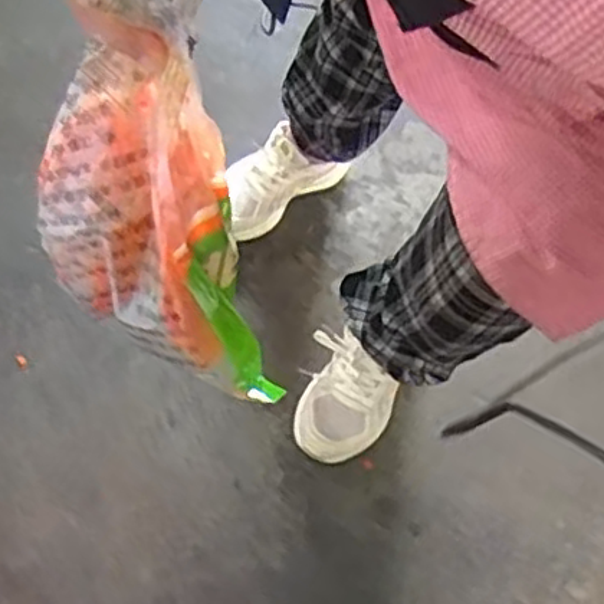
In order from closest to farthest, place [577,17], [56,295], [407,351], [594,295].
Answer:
[577,17] → [594,295] → [407,351] → [56,295]

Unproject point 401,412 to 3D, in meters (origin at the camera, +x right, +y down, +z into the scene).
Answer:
(0.122, 0.135, 1.094)

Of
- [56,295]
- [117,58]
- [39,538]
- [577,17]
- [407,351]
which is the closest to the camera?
[577,17]

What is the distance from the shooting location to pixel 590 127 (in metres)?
0.533

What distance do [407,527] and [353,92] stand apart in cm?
52.2

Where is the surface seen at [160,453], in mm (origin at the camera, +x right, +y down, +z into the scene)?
(-175, 184, 1037)

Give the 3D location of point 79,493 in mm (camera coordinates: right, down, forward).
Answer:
(-265, 227, 1002)

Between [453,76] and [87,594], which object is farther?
[87,594]

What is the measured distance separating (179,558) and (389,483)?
268mm

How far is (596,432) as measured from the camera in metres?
1.171

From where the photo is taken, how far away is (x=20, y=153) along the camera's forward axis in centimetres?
116.4

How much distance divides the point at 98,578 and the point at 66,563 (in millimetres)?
40

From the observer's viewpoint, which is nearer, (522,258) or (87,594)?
(522,258)

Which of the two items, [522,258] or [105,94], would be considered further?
[522,258]

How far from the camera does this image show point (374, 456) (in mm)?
1074

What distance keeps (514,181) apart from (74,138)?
1.002 feet

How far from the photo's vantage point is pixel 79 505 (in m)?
0.998

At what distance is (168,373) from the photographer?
3.506 feet

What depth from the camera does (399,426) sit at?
3.574 ft

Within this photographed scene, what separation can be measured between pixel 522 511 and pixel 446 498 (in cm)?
9.6

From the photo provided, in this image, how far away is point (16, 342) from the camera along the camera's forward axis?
1059 mm

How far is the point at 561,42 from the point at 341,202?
3.052ft

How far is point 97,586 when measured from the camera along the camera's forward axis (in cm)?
96.6
